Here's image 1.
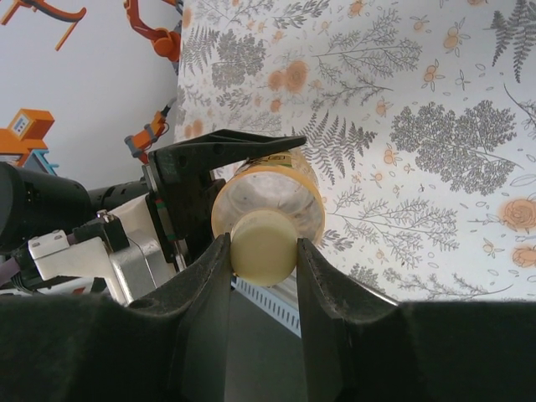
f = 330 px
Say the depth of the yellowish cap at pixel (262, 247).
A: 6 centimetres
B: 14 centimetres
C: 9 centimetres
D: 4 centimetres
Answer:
B
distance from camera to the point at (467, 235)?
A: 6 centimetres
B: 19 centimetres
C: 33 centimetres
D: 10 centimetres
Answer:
C
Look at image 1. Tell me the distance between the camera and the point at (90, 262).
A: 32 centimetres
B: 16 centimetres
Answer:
B
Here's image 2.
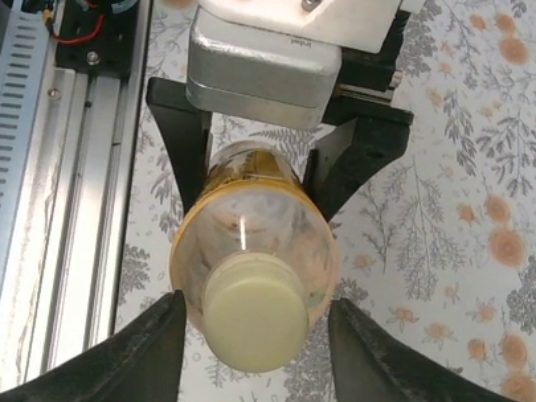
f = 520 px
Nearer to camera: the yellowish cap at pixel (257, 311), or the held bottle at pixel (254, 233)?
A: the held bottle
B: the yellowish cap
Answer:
B
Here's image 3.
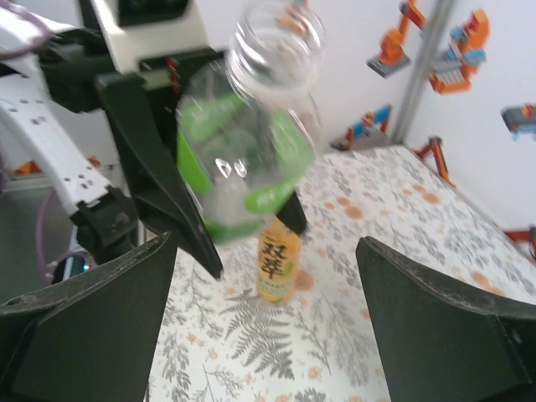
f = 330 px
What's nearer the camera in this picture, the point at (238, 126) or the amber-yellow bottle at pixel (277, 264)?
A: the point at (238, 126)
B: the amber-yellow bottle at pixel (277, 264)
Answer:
A
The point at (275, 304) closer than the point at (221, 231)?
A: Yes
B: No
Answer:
B
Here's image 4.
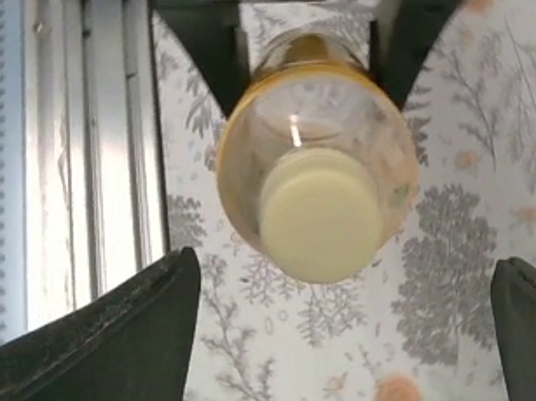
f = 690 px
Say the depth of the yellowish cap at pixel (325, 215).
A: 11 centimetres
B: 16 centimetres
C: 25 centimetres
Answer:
B
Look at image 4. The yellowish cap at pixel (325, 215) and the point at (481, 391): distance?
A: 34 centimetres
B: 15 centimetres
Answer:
A
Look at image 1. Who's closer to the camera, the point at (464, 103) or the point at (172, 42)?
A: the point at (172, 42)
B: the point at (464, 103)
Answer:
B
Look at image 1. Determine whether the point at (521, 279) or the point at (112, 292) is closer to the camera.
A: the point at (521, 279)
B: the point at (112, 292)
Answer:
B
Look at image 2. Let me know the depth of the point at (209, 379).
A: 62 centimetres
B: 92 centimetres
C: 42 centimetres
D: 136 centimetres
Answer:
C
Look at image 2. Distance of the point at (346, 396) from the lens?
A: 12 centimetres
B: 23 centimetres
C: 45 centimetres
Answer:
A
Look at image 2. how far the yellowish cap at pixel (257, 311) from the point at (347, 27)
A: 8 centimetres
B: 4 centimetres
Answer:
A
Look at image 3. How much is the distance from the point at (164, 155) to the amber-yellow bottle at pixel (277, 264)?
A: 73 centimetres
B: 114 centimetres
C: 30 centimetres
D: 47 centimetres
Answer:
C
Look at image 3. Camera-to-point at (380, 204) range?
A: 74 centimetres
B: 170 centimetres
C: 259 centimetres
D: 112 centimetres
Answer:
A
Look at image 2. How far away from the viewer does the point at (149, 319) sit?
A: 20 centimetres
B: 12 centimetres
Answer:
B
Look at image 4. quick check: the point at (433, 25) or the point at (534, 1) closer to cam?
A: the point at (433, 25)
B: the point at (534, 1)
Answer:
A
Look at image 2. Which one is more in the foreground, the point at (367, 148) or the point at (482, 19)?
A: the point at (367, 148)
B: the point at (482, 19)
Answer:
A
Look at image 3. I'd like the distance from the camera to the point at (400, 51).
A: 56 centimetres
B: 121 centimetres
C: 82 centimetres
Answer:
C
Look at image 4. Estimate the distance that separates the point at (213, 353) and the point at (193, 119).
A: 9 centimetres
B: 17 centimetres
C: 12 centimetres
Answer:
B
